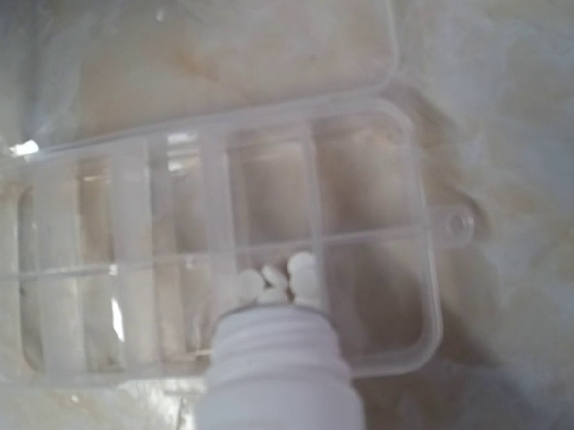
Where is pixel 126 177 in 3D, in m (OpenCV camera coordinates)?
(-0.049, -0.012, 0.147)

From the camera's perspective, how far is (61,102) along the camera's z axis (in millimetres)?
155

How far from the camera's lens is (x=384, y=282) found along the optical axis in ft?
0.422

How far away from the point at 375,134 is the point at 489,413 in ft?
0.265

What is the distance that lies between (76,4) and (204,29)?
54 millimetres

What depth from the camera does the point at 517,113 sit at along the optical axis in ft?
0.420

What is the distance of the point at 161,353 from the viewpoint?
5.39 inches

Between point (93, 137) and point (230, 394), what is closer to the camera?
point (230, 394)

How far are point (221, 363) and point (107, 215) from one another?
0.076 meters

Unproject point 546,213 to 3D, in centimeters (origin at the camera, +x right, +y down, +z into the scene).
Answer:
(6.9, 0.0, 12.3)

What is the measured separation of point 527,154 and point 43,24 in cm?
16.7

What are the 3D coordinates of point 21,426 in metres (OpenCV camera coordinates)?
(-0.086, 0.069, 0.142)

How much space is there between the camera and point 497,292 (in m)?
0.123

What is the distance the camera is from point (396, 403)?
0.124 metres

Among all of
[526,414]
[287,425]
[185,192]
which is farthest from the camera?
[185,192]

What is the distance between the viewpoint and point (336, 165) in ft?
0.444

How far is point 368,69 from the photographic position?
0.137 m

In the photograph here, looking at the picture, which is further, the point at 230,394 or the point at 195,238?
the point at 195,238

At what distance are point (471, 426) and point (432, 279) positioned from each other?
40 millimetres

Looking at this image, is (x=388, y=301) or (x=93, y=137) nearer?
(x=388, y=301)

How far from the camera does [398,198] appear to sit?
13.1 cm

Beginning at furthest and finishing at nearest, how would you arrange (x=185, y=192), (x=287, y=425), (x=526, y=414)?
(x=185, y=192)
(x=526, y=414)
(x=287, y=425)

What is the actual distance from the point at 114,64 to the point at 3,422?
0.125 meters
